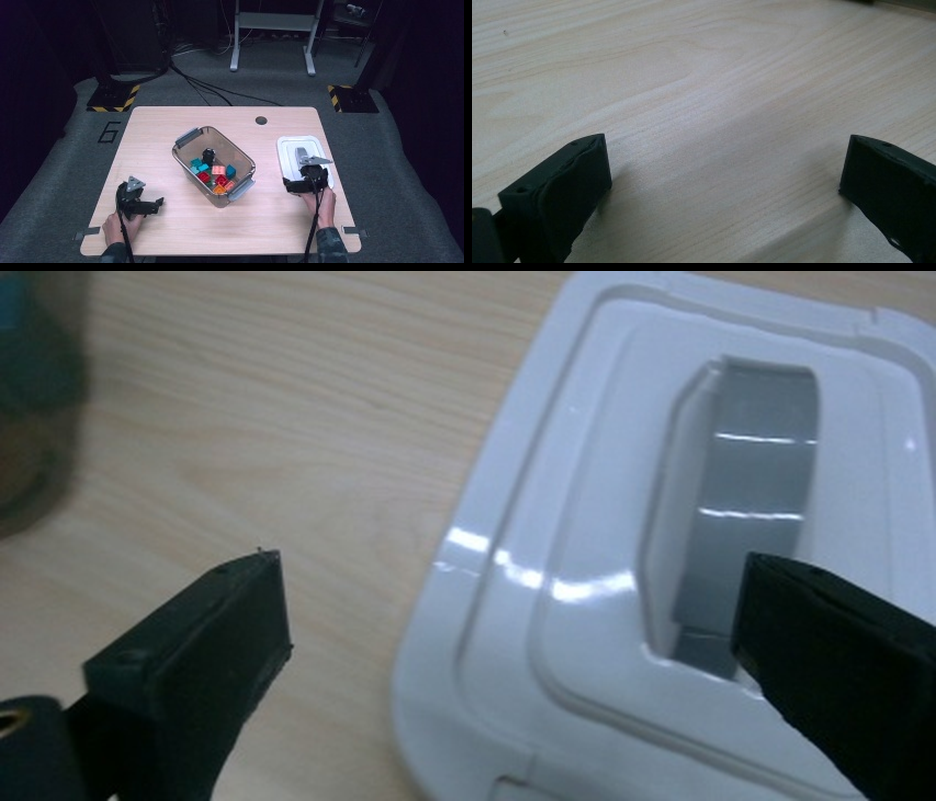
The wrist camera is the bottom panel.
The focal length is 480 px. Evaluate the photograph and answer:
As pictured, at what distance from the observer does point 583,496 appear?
171mm

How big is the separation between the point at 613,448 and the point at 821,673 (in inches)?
4.82

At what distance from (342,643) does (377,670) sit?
0.047 feet

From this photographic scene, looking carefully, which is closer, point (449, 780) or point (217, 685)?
point (217, 685)

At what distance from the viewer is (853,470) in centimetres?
17.9

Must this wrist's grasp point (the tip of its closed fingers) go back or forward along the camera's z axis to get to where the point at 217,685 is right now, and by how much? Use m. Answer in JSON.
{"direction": "back", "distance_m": 0.047}

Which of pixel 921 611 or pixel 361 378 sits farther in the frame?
pixel 361 378

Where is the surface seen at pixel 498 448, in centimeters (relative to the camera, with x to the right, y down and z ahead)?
(1.2, -3.4, 18.1)

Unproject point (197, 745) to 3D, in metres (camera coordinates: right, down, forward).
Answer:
(-0.035, 0.027, 0.062)

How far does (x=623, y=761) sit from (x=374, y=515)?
11.1 cm

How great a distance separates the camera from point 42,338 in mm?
214

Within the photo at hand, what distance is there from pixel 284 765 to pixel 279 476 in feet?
0.327

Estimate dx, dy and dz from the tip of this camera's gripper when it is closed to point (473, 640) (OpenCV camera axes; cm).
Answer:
(-0.7, 2.4, 3.5)

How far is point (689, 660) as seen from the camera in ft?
0.472

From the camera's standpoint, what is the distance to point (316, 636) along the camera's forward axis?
15.1 centimetres

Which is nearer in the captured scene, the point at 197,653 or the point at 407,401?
the point at 197,653

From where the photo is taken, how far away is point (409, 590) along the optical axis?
15.8cm

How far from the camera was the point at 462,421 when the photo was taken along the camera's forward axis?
191mm

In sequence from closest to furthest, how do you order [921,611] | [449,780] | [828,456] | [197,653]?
[197,653] → [449,780] → [921,611] → [828,456]

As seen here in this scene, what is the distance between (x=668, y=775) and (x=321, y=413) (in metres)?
0.174

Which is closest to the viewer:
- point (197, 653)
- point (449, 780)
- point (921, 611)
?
point (197, 653)

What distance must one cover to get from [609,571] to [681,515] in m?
0.032

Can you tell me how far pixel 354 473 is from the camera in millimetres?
180

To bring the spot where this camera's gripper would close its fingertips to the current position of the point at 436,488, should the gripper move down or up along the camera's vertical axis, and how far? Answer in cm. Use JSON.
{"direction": "up", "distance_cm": 2.6}

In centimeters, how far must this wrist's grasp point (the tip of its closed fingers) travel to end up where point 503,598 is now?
4.4

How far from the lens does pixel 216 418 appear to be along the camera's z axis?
193mm

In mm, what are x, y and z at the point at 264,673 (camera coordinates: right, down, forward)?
(-33, 22, 78)
